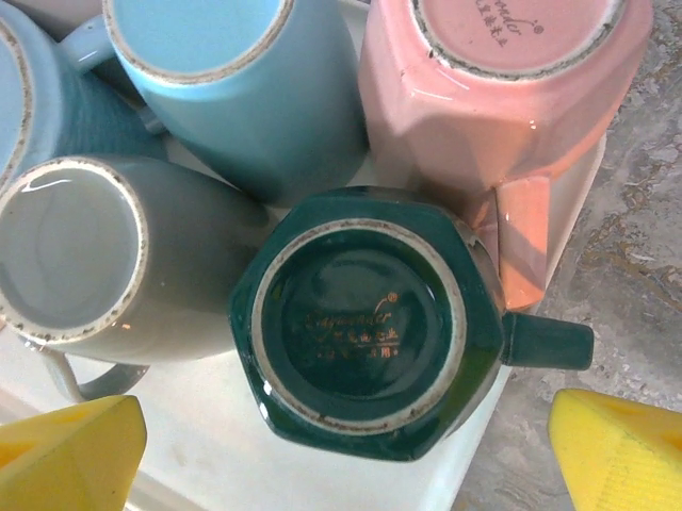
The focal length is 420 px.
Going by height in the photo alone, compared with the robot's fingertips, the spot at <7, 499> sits lower.
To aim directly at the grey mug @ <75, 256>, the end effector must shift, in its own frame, up.
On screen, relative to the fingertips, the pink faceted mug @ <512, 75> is higher.
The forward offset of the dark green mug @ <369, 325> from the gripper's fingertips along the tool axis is 7 millimeters.
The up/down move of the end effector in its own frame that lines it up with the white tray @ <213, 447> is 102 millimeters down.
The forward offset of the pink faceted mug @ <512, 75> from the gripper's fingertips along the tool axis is 30 millimeters.
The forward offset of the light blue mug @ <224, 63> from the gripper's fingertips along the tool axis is 54 millimeters.
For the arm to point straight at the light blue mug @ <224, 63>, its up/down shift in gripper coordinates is 71 millimeters up.
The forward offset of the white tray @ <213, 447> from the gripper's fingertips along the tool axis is 76 millimeters.
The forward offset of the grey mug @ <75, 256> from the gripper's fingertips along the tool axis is 34 millimeters.
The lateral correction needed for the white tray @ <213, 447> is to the left.
